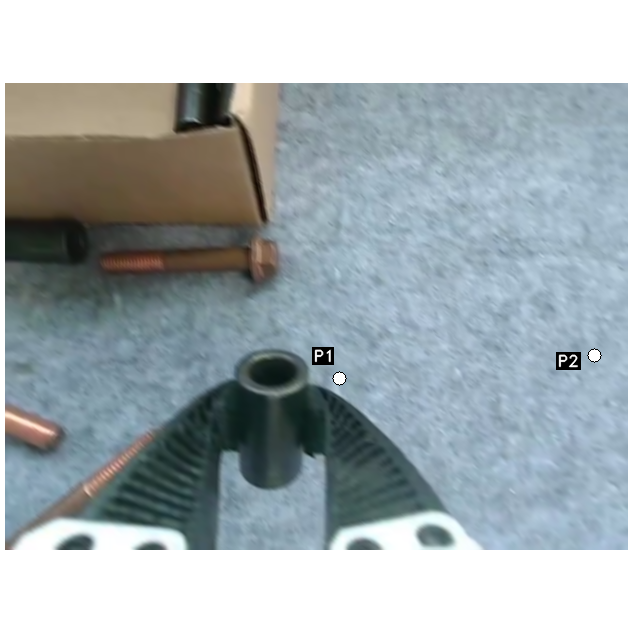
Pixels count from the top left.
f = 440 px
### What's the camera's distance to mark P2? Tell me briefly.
Mark P2 sits about 17.5 cm away.

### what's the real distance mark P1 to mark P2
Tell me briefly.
About 10.1 cm.

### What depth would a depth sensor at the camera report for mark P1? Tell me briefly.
Roughly 17.6 cm.

